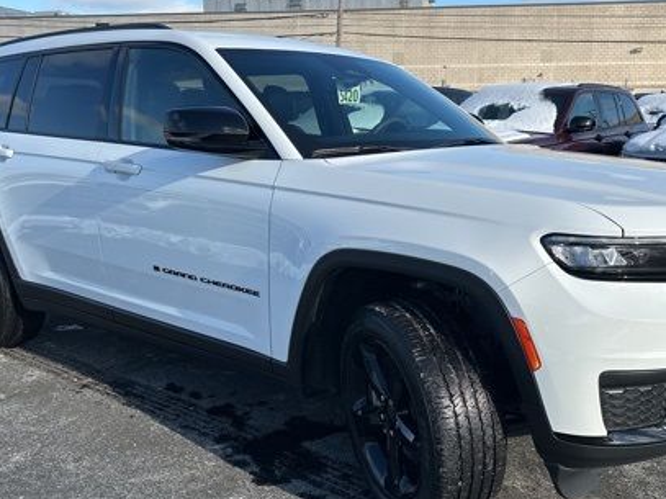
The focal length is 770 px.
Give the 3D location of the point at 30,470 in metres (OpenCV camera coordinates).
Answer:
(-1.32, 0.97, 3.37)

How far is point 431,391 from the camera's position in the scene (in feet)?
8.25

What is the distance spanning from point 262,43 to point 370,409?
189cm

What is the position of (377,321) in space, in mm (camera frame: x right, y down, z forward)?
(157, 256, 2703)

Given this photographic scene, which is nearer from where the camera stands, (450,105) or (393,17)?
(450,105)

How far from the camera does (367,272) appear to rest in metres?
2.90

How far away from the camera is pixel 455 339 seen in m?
2.63

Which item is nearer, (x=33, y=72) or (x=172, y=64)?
(x=172, y=64)

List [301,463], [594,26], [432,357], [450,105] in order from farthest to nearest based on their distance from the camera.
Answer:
[594,26] → [450,105] → [301,463] → [432,357]

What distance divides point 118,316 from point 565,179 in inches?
92.8

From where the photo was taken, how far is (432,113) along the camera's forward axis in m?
3.90

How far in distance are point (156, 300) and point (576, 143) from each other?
6291mm

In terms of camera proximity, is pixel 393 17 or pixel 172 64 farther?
pixel 393 17

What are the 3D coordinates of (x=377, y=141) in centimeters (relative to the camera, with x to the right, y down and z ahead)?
(19, -47, 337)

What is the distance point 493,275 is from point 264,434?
1739mm

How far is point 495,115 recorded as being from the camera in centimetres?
937

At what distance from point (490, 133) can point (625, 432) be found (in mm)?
1954

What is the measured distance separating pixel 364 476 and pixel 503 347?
2.89 feet

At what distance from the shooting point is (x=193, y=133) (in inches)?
120

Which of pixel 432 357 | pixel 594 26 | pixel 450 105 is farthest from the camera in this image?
pixel 594 26

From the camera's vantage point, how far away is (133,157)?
368cm

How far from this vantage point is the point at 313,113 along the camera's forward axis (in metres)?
3.43

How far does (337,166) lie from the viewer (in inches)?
117
